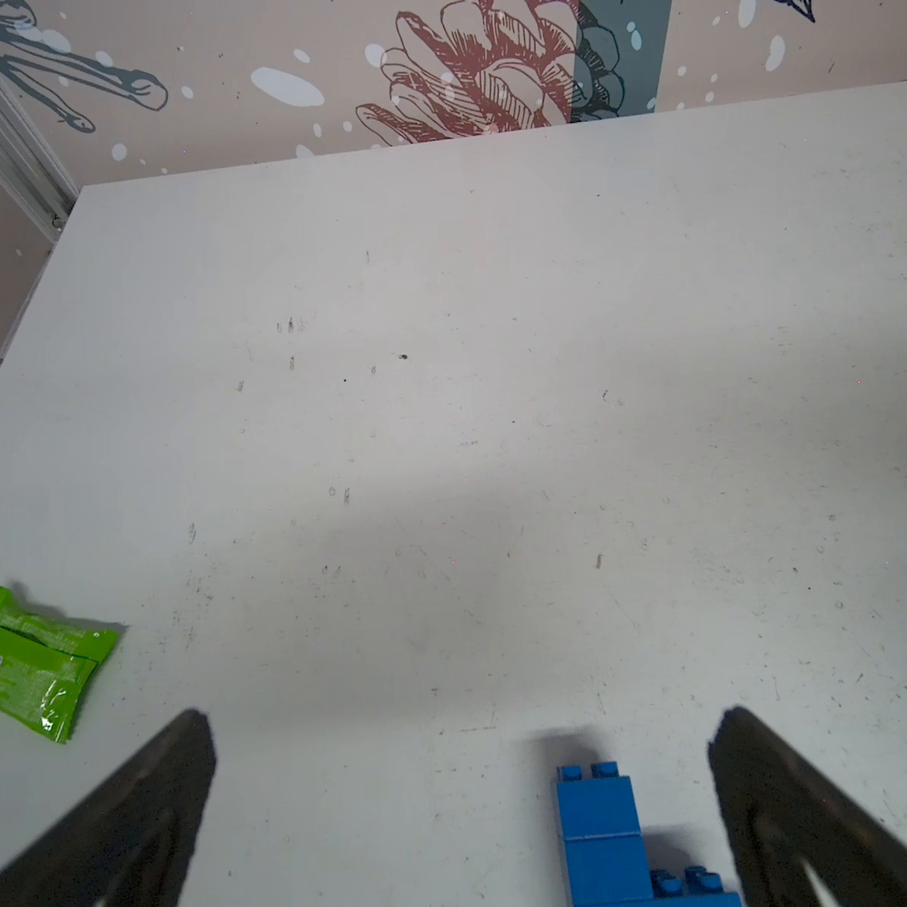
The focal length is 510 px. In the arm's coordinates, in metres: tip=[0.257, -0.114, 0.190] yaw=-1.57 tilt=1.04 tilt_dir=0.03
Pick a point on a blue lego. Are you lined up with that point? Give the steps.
Blue lego: pixel (610, 880)
Going straight down, the gripper lands at: (477, 767)
Error right in the image ≈ 0.052 m
Error up in the image ≈ -0.037 m
Image right, in the arm's axes = (cos(yaw), sin(yaw)) = (cos(-1.57), sin(-1.57)) = (0.001, -1.000)
Image up, in the arm's axes = (-sin(yaw), cos(yaw)) = (1.000, 0.001)
Move = error right * image right + error up * image up = 0.052 * (0.001, -1.000) + (-0.037) * (1.000, 0.001) = (-0.037, -0.052) m
New position = tip + move = (0.257, -0.114) + (-0.037, -0.052) = (0.220, -0.166) m
Distance to move = sqrt((-0.037)^2 + (-0.052)^2) = 0.064 m
Lined up (within 0.02 m)? 0.064 >= 0.02, so no
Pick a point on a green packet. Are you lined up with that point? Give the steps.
Green packet: pixel (26, 659)
Going straight down, the gripper lands at: (477, 767)
Error right in the image ≈ -0.241 m
Error up in the image ≈ 0.046 m
Image right, in the arm's axes = (cos(yaw), sin(yaw)) = (cos(-1.57), sin(-1.57)) = (0.001, -1.000)
Image up, in the arm's axes = (-sin(yaw), cos(yaw)) = (1.000, 0.001)
Move = error right * image right + error up * image up = -0.241 * (0.001, -1.000) + 0.046 * (1.000, 0.001) = (0.046, 0.241) m
New position = tip + move = (0.257, -0.114) + (0.046, 0.241) = (0.303, 0.127) m
Distance to move = sqrt(0.046^2 + 0.241^2) = 0.245 m
Lined up (within 0.02 m)? 0.245 >= 0.02, so no
